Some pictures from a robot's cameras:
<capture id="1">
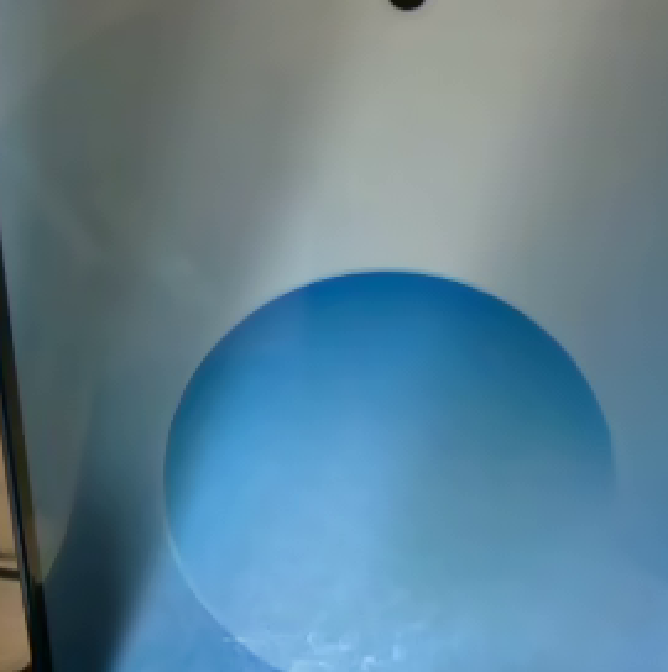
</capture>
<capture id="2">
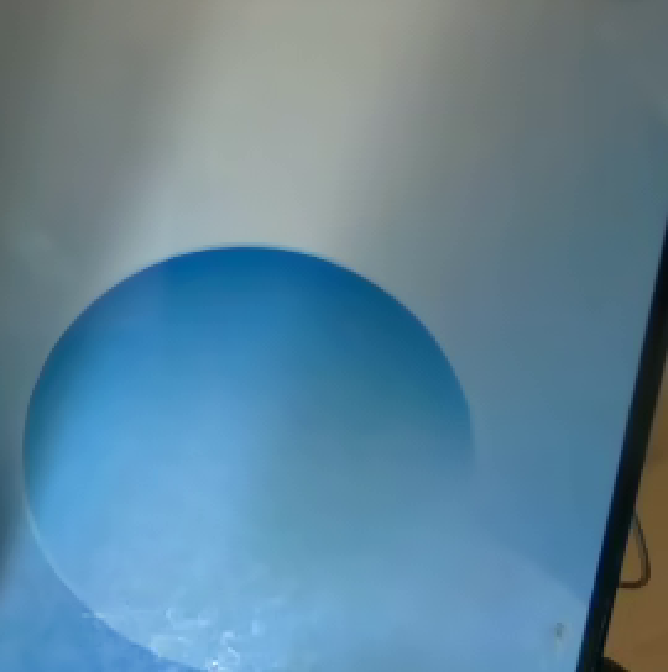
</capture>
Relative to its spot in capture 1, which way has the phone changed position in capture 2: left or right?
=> Left.
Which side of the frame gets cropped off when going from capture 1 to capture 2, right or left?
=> Left.
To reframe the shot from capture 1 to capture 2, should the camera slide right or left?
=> Right.
